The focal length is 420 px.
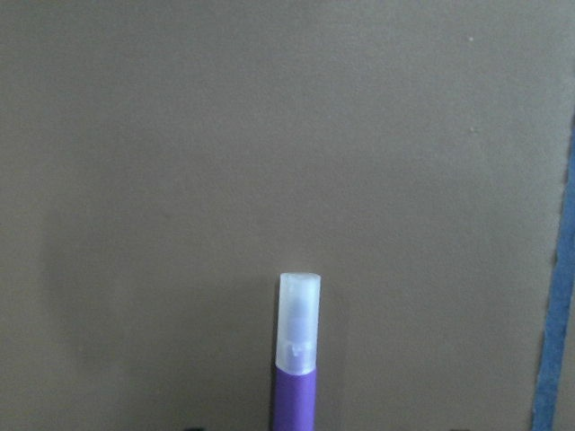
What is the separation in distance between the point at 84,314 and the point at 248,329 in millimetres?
66

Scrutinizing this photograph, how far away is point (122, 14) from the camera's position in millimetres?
163

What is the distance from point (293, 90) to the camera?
0.547 feet

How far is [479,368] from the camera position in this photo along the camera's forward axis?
0.17 m

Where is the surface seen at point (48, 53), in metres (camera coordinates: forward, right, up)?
(0.163, -0.094, 0.063)

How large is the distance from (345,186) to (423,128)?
4.0cm

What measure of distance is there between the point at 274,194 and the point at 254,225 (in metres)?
0.01

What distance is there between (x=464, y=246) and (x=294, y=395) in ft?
0.30

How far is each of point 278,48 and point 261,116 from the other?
0.092 ft

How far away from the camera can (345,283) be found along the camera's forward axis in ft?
0.56

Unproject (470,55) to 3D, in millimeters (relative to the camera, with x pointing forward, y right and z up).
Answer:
(169, 74, 65)

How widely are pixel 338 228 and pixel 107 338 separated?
0.10 meters

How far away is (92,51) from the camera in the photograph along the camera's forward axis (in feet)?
0.54

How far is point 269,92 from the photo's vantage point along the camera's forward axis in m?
0.17

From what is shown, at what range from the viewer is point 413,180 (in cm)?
17.0

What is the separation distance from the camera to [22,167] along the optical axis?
163mm

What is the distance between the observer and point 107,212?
6.50 inches

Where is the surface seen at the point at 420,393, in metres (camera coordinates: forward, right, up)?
(0.173, 0.055, -0.075)
